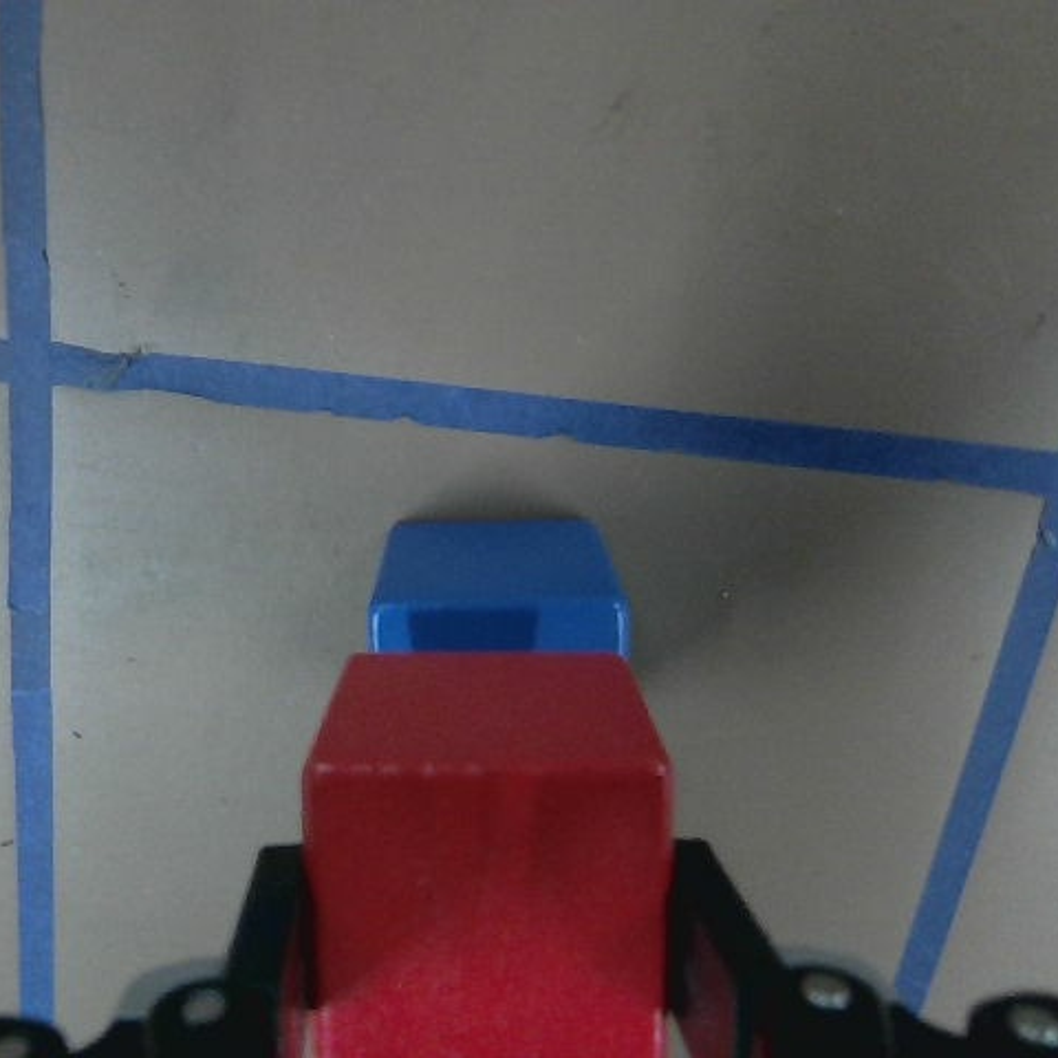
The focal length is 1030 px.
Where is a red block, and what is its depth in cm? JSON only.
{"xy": [486, 840], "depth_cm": 14.2}
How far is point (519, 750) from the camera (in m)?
0.146
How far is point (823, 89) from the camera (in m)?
0.208
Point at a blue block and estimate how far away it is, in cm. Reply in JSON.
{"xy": [497, 591], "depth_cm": 20.0}
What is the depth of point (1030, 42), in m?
0.203
